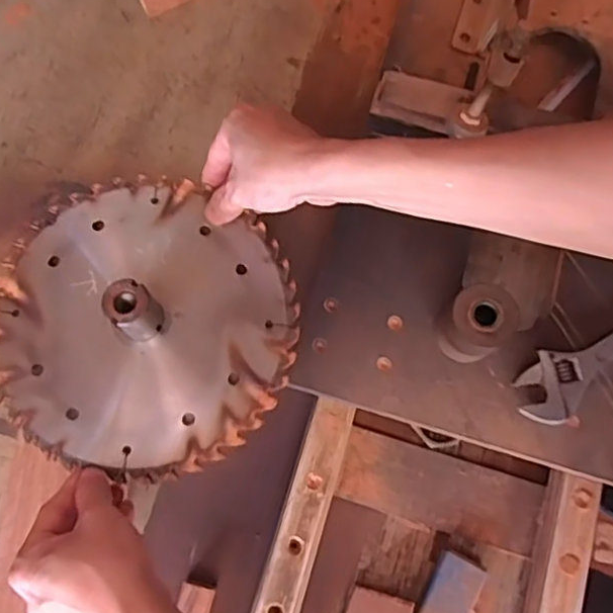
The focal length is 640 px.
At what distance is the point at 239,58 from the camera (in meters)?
0.651

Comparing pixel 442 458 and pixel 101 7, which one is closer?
pixel 442 458

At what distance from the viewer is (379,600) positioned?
0.516 meters

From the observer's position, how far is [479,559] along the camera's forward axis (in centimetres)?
53.9

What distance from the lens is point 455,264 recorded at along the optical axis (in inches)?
21.17

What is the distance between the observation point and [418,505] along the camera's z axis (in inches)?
21.47

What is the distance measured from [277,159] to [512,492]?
1.122 ft

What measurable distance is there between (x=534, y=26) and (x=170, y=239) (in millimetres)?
396

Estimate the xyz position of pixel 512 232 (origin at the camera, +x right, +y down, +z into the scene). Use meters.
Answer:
(0.128, -0.047, 0.406)

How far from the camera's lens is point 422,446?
55.9 centimetres

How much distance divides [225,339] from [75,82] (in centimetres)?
34.0

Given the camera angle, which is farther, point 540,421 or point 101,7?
point 101,7

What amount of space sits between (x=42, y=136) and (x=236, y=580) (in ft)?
1.487

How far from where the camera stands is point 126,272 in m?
0.509

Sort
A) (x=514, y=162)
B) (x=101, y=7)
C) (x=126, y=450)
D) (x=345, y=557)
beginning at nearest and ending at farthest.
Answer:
(x=514, y=162) → (x=126, y=450) → (x=345, y=557) → (x=101, y=7)

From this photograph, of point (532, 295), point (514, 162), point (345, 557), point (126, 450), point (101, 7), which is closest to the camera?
point (514, 162)

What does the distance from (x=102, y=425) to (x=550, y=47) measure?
55.3cm

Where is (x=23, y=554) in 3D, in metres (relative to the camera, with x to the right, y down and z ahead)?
(-0.178, 0.156, 0.403)

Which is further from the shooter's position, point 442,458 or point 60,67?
point 60,67

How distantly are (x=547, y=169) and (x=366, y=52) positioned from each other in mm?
348

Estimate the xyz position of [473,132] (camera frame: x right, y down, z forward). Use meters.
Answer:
(0.133, -0.139, 0.515)

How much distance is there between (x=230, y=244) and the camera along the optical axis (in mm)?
519

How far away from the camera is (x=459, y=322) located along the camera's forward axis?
477 mm
